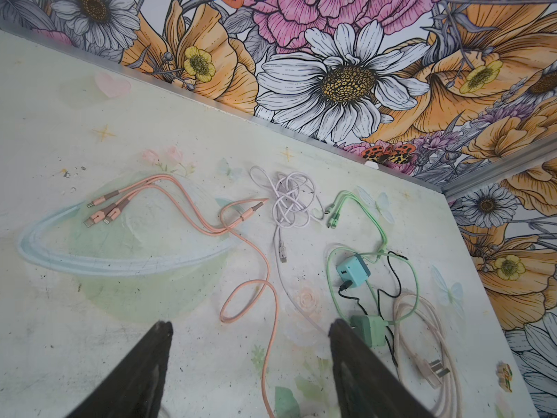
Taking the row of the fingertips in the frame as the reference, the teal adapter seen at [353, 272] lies above it.
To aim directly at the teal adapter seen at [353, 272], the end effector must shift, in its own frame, down.
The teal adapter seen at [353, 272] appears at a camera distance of 401 mm.
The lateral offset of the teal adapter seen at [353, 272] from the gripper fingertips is 179 mm to the right.
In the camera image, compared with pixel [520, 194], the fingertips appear lower.
